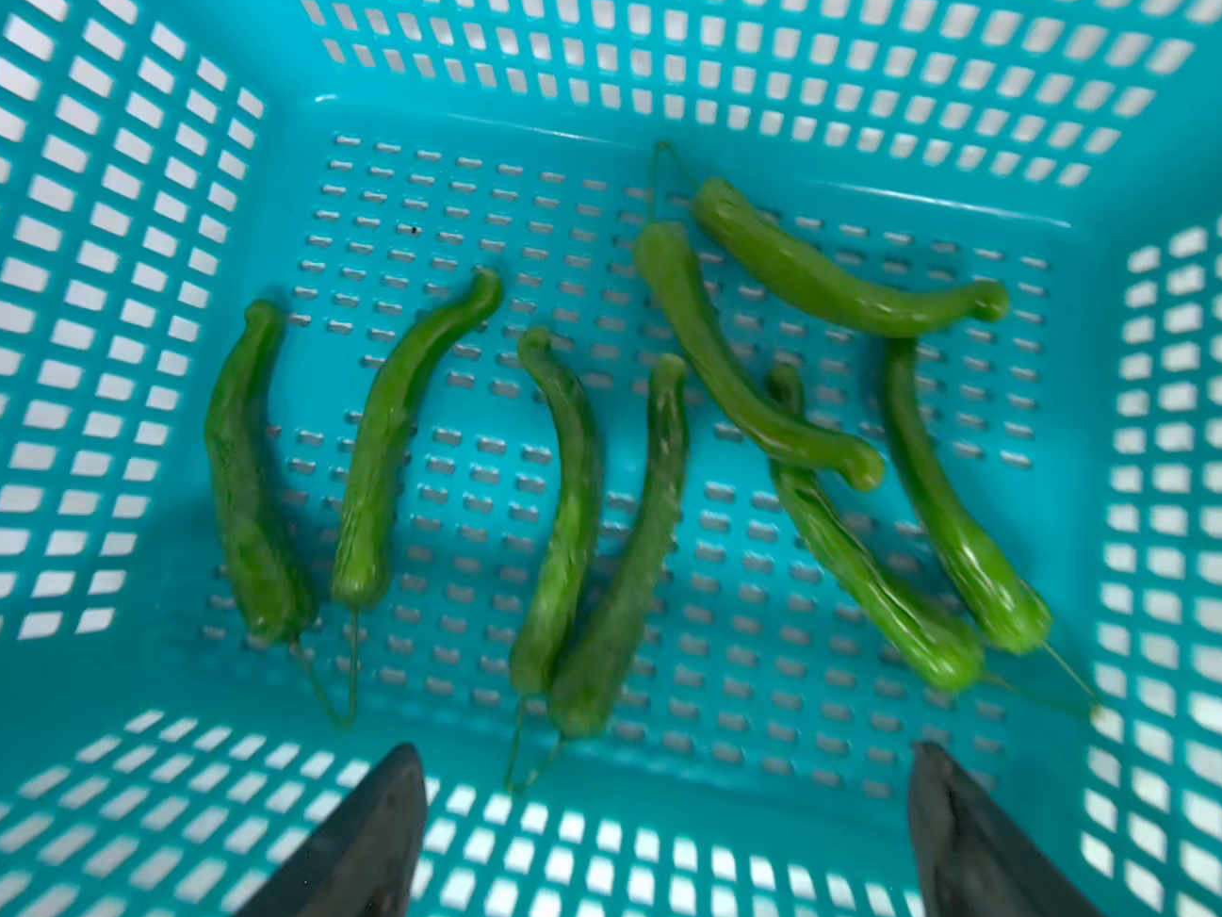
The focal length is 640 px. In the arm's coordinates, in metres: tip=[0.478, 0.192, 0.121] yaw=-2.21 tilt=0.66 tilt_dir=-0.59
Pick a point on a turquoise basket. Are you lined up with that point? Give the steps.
Turquoise basket: at (747, 3)
Where the gripper would land if lowered straight down: (682, 661)
Error right in the image ≈ 0.017 m
Error up in the image ≈ 0.166 m
Image right, in the arm's axes = (cos(yaw), sin(yaw)) = (cos(-2.21), sin(-2.21)) = (-0.597, -0.803)
Image up, in the arm's axes = (-sin(yaw), cos(yaw)) = (0.803, -0.597)
Move = error right × image right + error up × image up = 0.017 × (-0.597, -0.803) + 0.166 × (0.803, -0.597) = (0.123, -0.113) m
Target = tip + move = (0.478, 0.192) + (0.123, -0.113) = (0.601, 0.079) m
Distance to move = √(0.123² + (-0.113)²) = 0.167 m
Lined up (within 0.02 m)? 0.167 ≥ 0.02, so no
